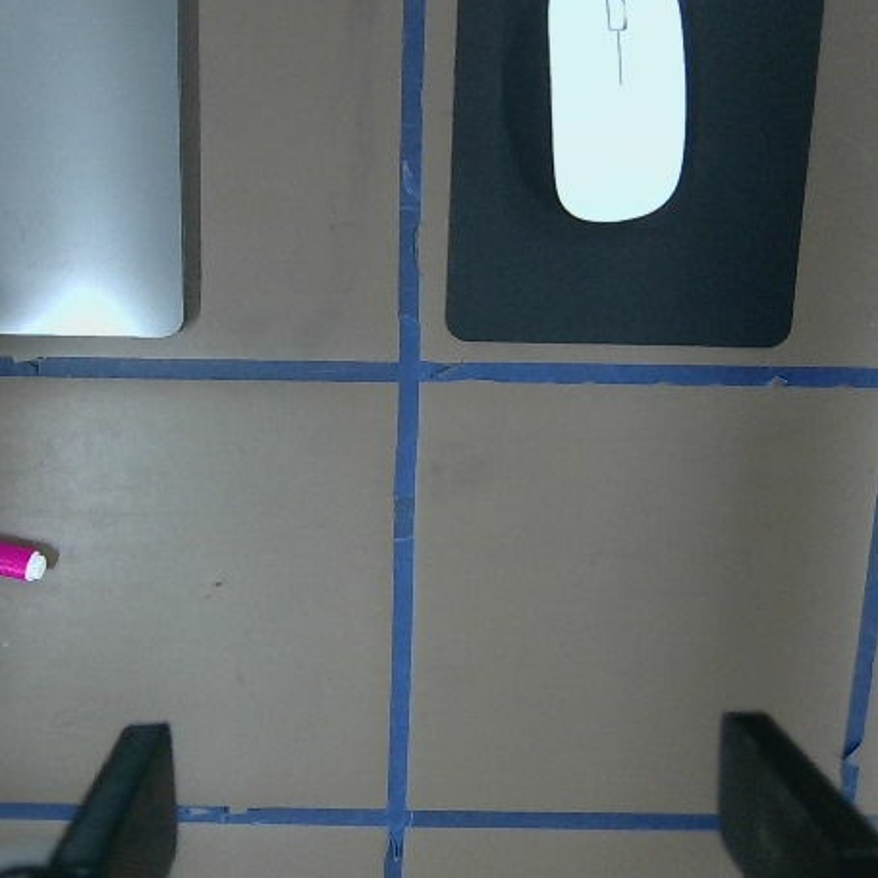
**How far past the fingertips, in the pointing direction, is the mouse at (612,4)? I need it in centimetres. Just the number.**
24.5

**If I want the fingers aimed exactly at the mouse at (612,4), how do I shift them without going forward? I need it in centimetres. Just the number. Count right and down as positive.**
(+8.9, -20.6)

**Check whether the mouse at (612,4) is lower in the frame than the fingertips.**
no

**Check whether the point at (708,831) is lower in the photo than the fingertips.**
yes

